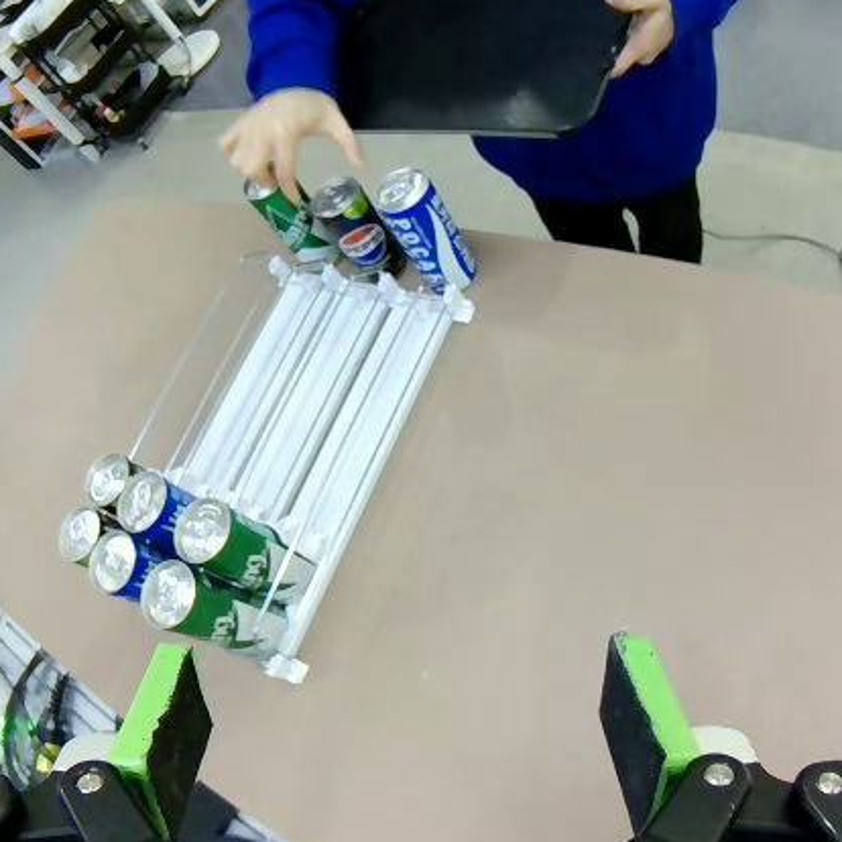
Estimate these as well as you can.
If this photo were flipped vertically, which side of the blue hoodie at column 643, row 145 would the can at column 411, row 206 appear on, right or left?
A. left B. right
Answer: A
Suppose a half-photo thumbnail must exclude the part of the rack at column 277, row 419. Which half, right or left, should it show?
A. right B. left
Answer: A
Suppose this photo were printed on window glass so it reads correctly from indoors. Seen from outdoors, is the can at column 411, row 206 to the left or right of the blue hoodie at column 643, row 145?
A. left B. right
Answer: B
